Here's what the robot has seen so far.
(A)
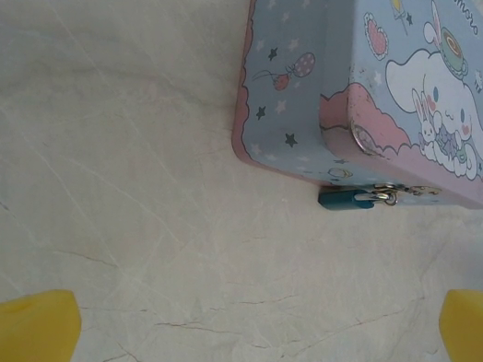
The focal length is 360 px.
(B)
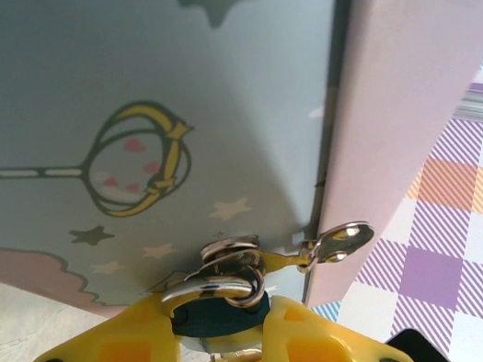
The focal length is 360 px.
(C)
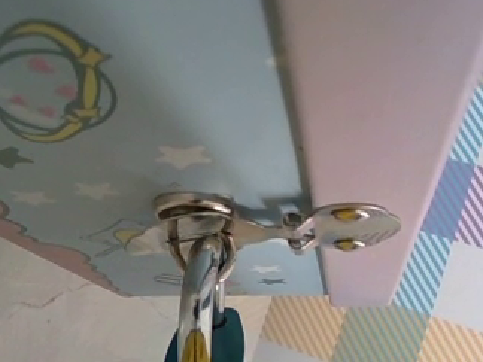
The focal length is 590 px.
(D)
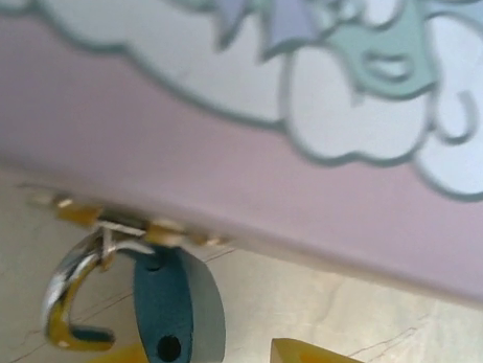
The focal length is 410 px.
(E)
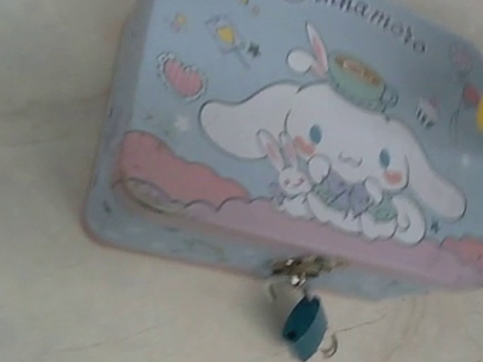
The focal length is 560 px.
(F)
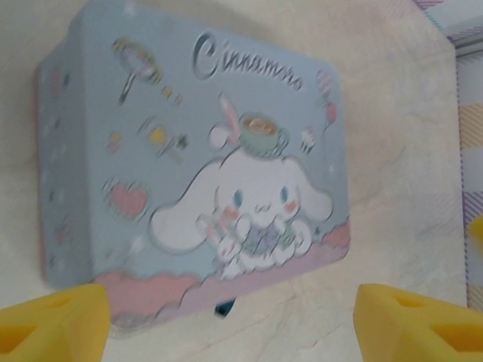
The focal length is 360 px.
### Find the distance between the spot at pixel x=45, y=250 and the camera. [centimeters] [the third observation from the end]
9.5

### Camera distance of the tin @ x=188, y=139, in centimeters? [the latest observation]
15.5

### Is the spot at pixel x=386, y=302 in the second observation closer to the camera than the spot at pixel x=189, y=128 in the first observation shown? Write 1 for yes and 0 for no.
0

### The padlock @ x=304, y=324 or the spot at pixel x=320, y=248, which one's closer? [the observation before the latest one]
spot at pixel x=320, y=248

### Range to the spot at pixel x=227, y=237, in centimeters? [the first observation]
18.6

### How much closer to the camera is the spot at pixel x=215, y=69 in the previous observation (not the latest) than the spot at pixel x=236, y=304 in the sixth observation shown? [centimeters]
6.8

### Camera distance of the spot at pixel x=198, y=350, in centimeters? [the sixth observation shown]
24.4

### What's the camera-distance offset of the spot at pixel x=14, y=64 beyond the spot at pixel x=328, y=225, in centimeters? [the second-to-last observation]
5.0

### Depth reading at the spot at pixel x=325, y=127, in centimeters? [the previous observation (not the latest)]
21.6

